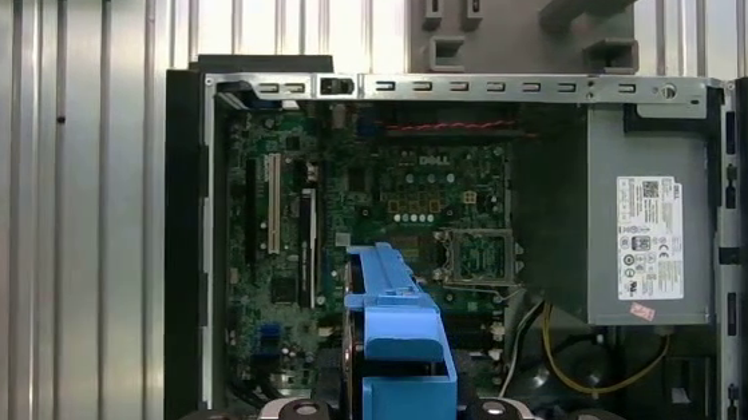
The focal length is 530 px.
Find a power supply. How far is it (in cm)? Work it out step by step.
Pixel: (648, 232)
Endpoints: (620, 106), (620, 324)
Span in the image = 324 - 106 = 218 px
True span: about 13.7 cm
Depth = focal length * true span / span in the image = 530 * 13.7 / 218 = 33.3 cm
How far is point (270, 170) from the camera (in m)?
0.452
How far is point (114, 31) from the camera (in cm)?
48.3
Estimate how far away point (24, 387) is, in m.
0.469
